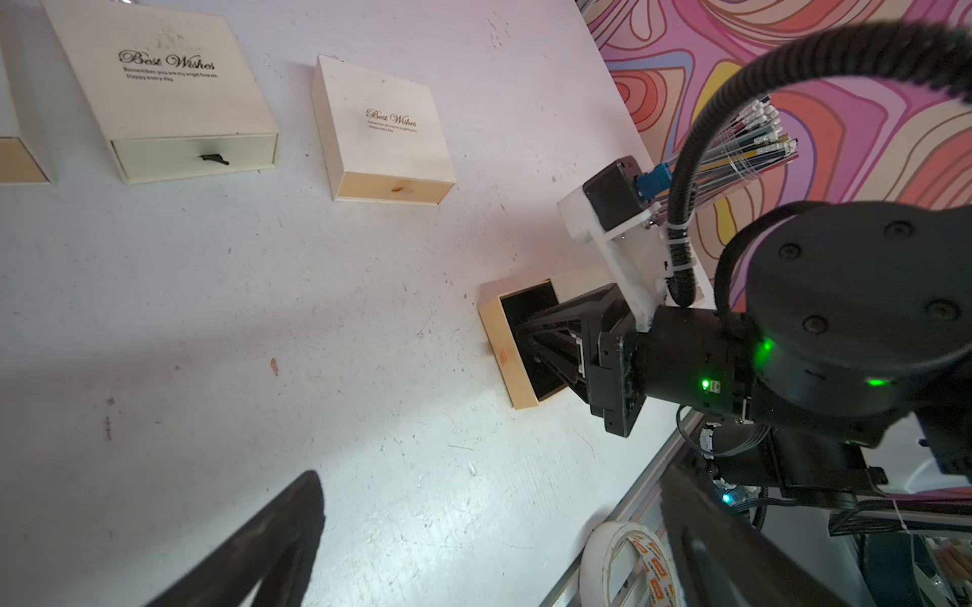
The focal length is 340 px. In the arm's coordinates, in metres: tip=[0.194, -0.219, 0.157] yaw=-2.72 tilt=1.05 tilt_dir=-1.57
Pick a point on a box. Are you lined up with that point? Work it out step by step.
Box: at (382, 140)
Going straight down, the gripper lands at: (348, 480)
Error right in the picture ≈ -0.021 m, after correcting for the viewing angle (in raw pixels, the point is right of the landing spot)
Error up in the picture ≈ 0.213 m
Picture right, in the arm's axes = (cos(yaw), sin(yaw)) = (cos(-2.72), sin(-2.72)) = (-0.912, -0.409)
Picture up, in the arm's axes = (-sin(yaw), cos(yaw)) = (0.409, -0.912)
Move = error right * picture right + error up * picture up = -0.021 * (-0.912, -0.409) + 0.213 * (0.409, -0.912) = (0.106, -0.186) m
New position = tip + move = (0.194, -0.219) + (0.106, -0.186) = (0.300, -0.405) m
Length of the move = sqrt(0.106^2 + (-0.186)^2) = 0.214 m
Lined up (within 0.02 m)? 0.214 >= 0.02, so no
